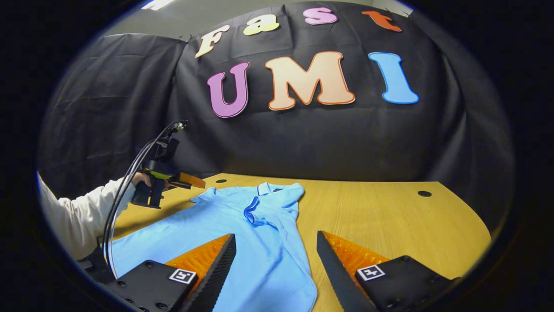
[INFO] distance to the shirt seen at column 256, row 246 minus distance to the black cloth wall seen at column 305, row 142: -0.40 meters
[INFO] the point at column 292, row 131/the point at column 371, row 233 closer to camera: the point at column 371, row 233
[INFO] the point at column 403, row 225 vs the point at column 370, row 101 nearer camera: the point at column 403, row 225
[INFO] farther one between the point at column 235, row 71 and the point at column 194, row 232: the point at column 235, row 71
